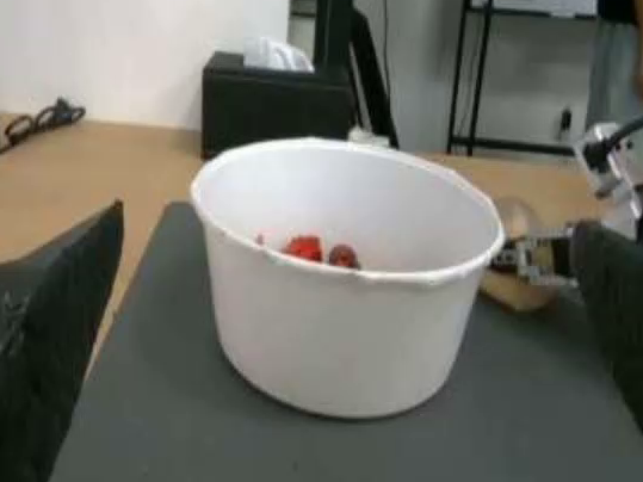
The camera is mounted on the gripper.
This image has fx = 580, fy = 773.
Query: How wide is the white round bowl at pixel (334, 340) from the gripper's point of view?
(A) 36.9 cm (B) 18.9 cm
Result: B
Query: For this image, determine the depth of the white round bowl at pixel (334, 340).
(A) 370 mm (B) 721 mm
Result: A
